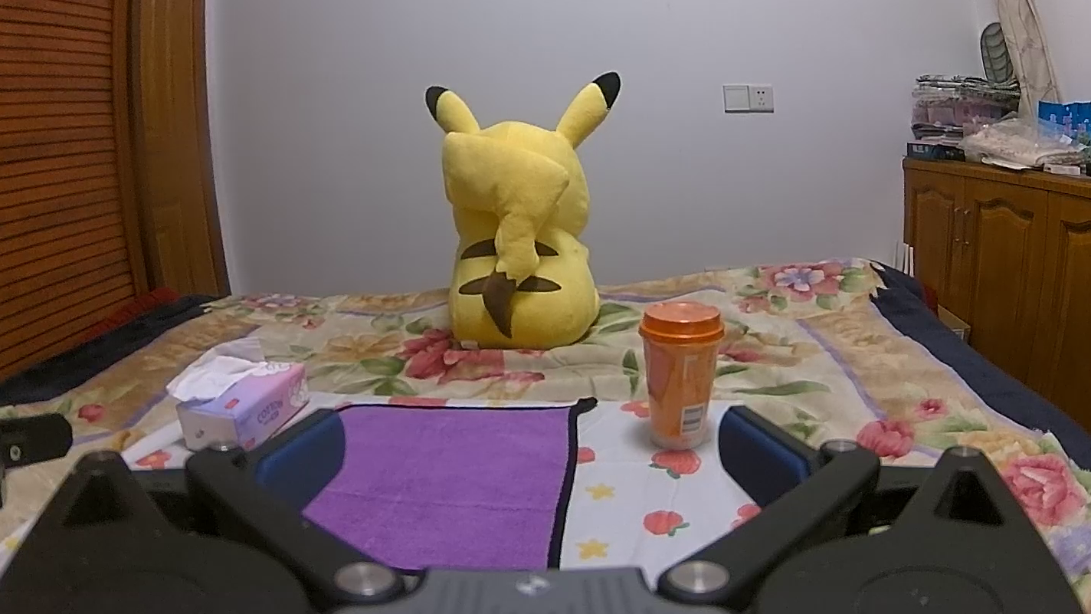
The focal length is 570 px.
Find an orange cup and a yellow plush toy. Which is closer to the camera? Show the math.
Orange cup: at (683, 334), depth ≈ 50.9 cm
Yellow plush toy: at (516, 185), depth ≈ 83.2 cm
Depths: 50.9 < 83.2
Answer: orange cup
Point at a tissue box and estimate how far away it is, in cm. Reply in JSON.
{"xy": [257, 404], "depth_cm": 56.9}
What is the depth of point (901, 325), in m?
0.833
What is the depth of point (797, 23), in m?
1.654
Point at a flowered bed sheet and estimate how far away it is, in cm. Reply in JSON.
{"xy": [814, 359], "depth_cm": 75.2}
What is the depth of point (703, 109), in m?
1.774
